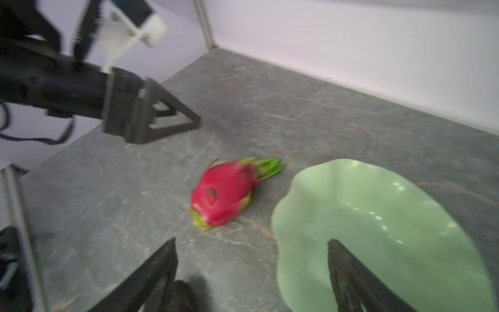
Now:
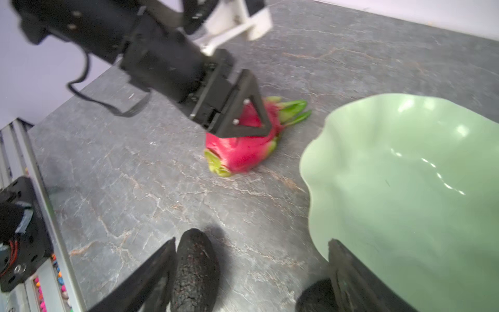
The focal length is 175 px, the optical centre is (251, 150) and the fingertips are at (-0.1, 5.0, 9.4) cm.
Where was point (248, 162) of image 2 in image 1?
[226, 216]
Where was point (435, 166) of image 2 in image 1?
[381, 218]
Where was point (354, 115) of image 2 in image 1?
[316, 176]
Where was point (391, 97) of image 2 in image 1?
[343, 161]
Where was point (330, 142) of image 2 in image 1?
[297, 199]
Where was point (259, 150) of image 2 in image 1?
[235, 206]
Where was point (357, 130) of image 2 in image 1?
[319, 188]
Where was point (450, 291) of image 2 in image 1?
out of view
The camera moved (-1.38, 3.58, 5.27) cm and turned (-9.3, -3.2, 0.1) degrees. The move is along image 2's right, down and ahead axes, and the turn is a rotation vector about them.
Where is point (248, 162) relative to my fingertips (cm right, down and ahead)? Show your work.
Match in image 1: (226, 216)
Lens distortion: small, but non-square pixels can throw off triangulation
Estimated depth ≈ 22.4 cm
Right of the camera = (x − centre x) × depth / focal length = (248 − 251) × 22.4 / 175 = -0.4 cm
Down from the camera = (y − centre y) × depth / focal length = (162 − 150) × 22.4 / 175 = 1.5 cm
Offset = (right, down, depth) − fingertips = (-0.4, 1.5, 22.4) − (-0.1, 5.0, 9.4) = (-0.3, -3.5, 13.0) cm
Between the fingers? no
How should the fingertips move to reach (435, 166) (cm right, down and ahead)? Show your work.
Match in image 1: (381, 218)
Lens distortion: small
Without the rotation = (381, 218) rotated by (9.3, 3.2, -0.1) degrees = (390, 189)
Shift in x = 390 − 435 = -45 px
Pixels from centre = 390 − 251 = 139 px
Depth = (focal length × move right − pixels from centre × move ahead) / shift = (175 × (-1.38) − 139 × 5.27) / (-45) = (-241.5 − 732.53) / (-45) = -974.03 / (-45) = 21.6 cm
Right of the camera = (x − centre x) × depth / focal length = (435 − 251) × 21.6 / 175 = 22.7 cm
Down from the camera = (y − centre y) × depth / focal length = (166 − 150) × 21.6 / 175 = 2.0 cm
Offset = (right, down, depth) − fingertips = (22.7, 2.0, 21.6) − (-0.1, 5.0, 9.4) = (22.8, -3.0, 12.2) cm
Between the fingers? no
